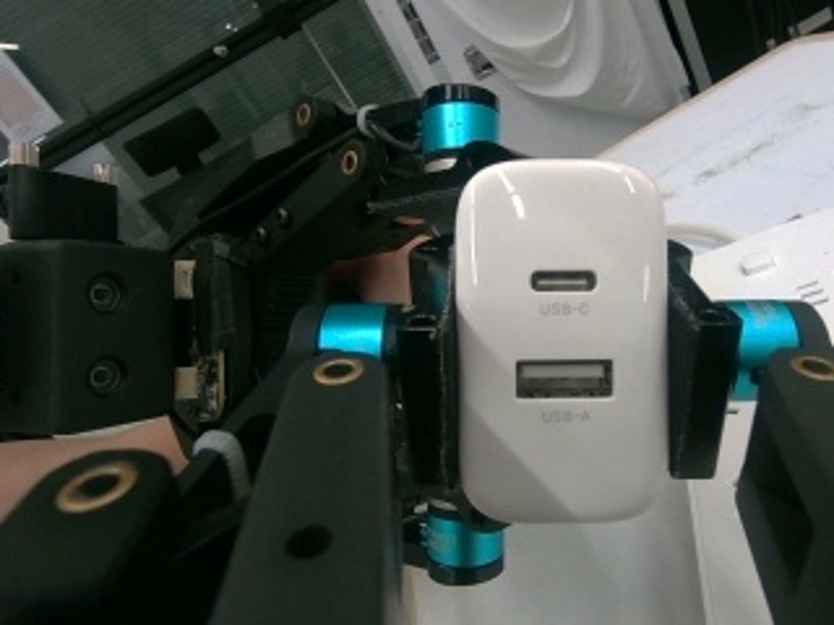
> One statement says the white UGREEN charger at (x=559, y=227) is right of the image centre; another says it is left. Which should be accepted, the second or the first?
The first.
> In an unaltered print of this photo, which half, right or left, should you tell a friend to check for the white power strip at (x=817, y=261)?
Right.
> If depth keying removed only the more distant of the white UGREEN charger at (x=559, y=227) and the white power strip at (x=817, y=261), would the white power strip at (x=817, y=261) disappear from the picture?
Yes.
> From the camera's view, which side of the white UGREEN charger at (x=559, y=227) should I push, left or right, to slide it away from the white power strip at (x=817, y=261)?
Right.
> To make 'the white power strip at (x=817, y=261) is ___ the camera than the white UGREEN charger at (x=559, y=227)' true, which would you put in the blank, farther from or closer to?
Farther from.
